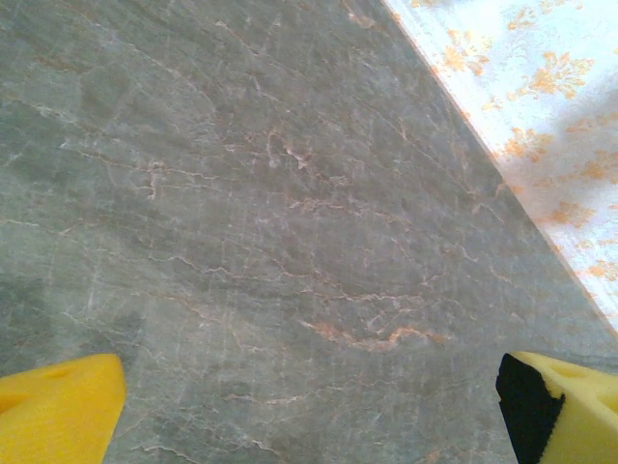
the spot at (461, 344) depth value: 14.8 in
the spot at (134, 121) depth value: 8.4 in
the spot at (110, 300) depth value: 7.6 in
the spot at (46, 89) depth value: 7.4 in
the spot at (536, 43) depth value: 14.3 in
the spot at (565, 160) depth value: 17.8 in
